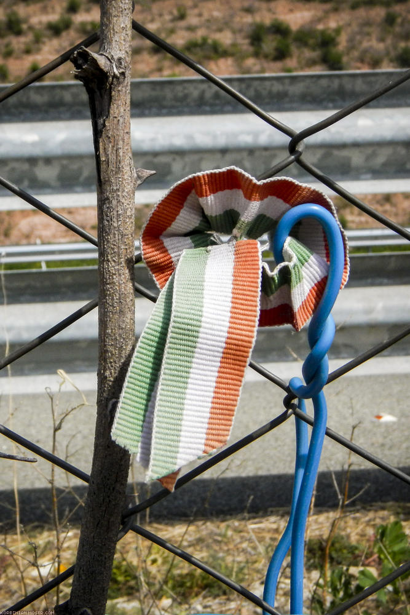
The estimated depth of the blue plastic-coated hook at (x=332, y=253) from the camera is 25.6 cm.
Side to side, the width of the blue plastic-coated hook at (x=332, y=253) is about 1.7 cm.
